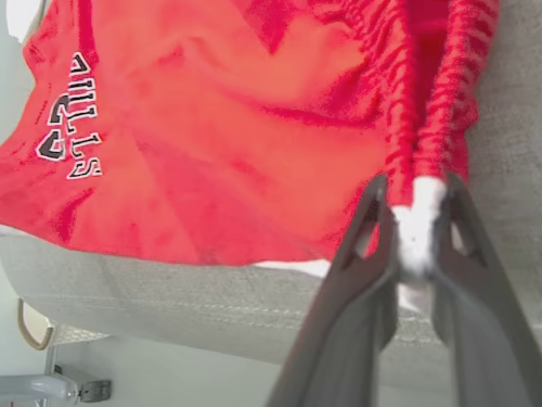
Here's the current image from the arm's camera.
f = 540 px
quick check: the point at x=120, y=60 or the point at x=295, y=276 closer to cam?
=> the point at x=295, y=276
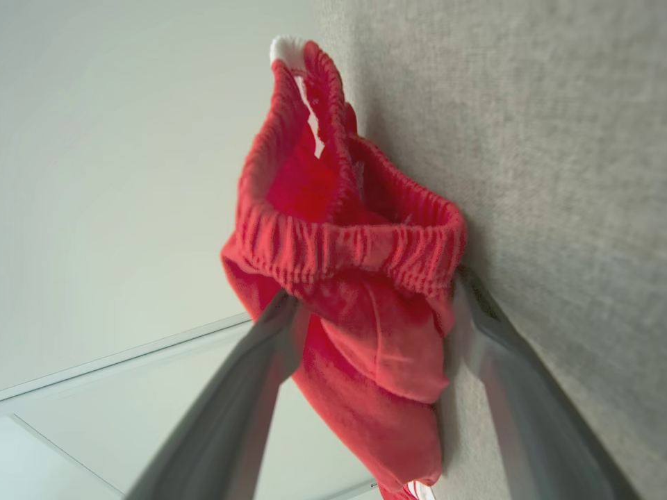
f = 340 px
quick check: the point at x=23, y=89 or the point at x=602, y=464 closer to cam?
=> the point at x=602, y=464
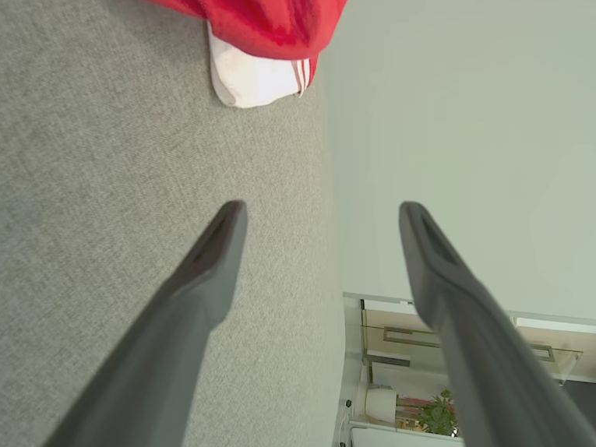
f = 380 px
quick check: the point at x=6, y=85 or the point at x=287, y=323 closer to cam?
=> the point at x=6, y=85
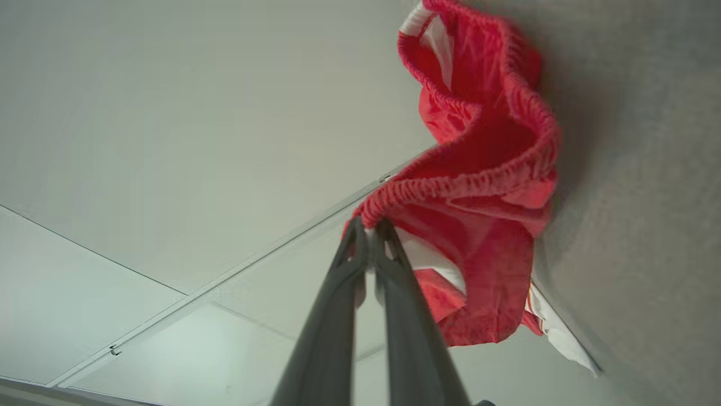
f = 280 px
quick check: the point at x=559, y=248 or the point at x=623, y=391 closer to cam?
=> the point at x=559, y=248
